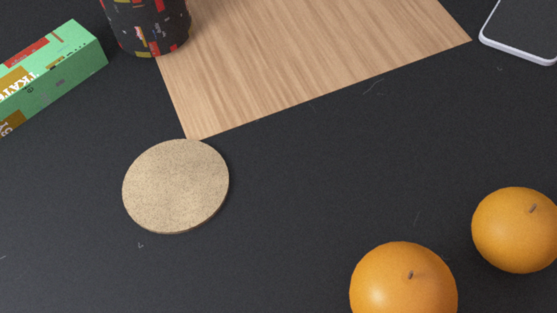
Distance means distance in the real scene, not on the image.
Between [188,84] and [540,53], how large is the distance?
347 mm

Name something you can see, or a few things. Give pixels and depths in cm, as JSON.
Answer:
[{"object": "coaster", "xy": [175, 186], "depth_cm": 46.3}]

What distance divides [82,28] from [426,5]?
1.183ft

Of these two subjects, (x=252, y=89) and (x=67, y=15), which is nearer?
(x=252, y=89)

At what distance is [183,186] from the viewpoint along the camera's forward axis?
463 mm

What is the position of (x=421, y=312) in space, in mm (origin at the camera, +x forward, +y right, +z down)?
(334, 90, 98)

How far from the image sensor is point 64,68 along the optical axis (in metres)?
0.52

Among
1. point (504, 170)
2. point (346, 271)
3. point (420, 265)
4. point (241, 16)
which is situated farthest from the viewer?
point (241, 16)

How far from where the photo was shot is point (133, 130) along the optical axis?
0.51m

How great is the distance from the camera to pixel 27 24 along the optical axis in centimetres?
59.7

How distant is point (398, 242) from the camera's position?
0.37 m

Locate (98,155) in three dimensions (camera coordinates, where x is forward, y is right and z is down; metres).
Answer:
(0.492, -0.167, -0.001)

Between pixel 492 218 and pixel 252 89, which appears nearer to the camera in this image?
pixel 492 218

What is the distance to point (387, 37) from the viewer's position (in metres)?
0.55

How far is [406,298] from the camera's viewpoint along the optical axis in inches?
13.23

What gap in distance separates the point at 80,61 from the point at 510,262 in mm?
426

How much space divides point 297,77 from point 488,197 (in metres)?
0.22

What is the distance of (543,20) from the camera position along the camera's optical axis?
1.767 ft
